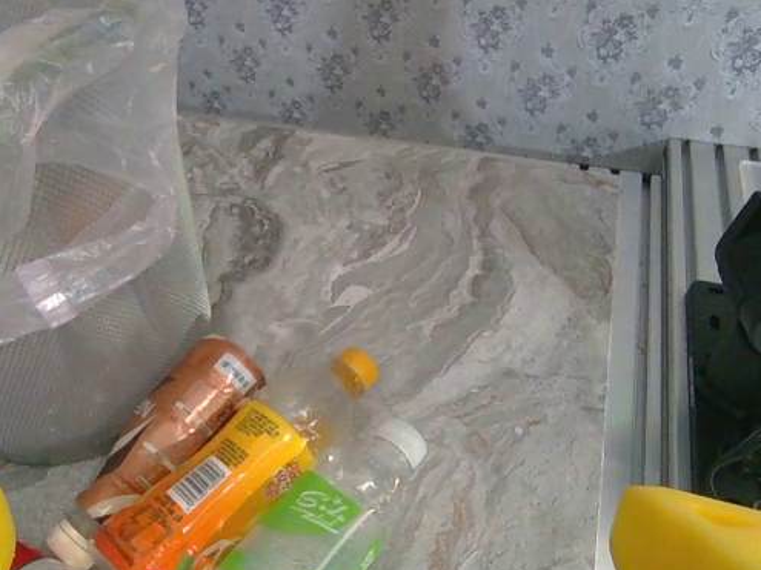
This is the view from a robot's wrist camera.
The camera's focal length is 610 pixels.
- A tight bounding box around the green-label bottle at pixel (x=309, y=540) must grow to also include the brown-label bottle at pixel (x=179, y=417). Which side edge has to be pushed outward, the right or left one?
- Left
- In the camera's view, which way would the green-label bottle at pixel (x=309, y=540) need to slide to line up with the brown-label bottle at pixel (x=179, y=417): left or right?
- Left
